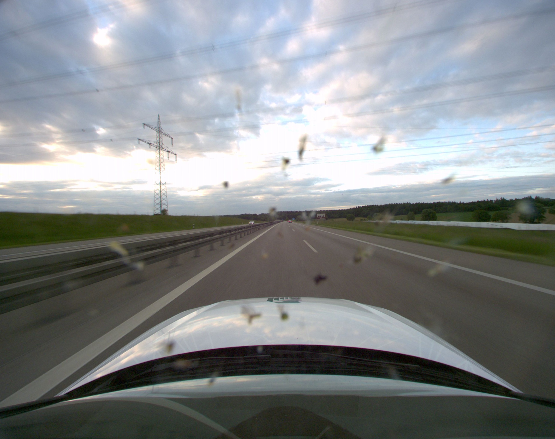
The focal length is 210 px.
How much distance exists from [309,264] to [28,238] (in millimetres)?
25431

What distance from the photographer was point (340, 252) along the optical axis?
9571mm

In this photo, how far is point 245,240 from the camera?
631 inches

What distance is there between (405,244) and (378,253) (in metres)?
4.58

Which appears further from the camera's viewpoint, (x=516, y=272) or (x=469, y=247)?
(x=469, y=247)

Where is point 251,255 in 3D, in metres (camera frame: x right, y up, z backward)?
(-1.28, -1.57, -8.88)

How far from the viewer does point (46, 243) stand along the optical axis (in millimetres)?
16521

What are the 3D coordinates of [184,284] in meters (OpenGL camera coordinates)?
(-2.34, -1.57, -5.03)

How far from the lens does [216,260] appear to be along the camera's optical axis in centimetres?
796

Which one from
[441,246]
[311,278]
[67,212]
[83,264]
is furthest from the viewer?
[67,212]

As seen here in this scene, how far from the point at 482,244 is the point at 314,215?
52830 millimetres

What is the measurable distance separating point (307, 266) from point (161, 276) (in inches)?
174

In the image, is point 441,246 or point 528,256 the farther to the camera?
point 441,246

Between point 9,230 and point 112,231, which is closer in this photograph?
point 9,230

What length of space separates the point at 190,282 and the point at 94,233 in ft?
89.8

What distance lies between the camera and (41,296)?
311 cm

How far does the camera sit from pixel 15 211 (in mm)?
24549

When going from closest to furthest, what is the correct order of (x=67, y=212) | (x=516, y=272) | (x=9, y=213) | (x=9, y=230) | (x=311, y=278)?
1. (x=311, y=278)
2. (x=516, y=272)
3. (x=9, y=230)
4. (x=9, y=213)
5. (x=67, y=212)

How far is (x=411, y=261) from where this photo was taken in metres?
7.37

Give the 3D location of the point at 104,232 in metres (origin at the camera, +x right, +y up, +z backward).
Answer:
(-21.47, -1.74, -25.26)

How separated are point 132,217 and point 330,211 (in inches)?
1958

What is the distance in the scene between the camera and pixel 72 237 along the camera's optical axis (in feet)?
67.0

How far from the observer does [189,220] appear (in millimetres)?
59874
